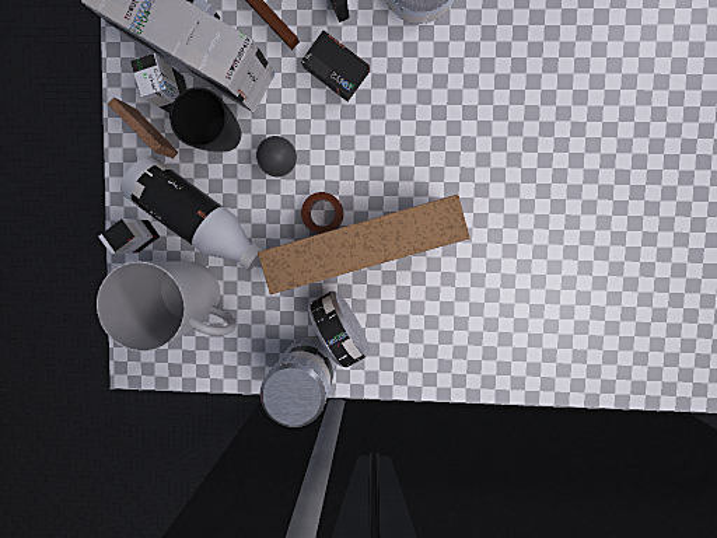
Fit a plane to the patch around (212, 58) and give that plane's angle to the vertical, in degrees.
About 90°
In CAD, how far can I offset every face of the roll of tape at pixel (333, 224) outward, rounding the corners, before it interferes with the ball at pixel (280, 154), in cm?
About 3.6 cm
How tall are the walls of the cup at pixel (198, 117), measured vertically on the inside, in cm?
About 7.2 cm
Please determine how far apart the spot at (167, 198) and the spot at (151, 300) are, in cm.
About 13.1 cm
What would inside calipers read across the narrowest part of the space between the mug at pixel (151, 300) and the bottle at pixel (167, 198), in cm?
About 1.8 cm
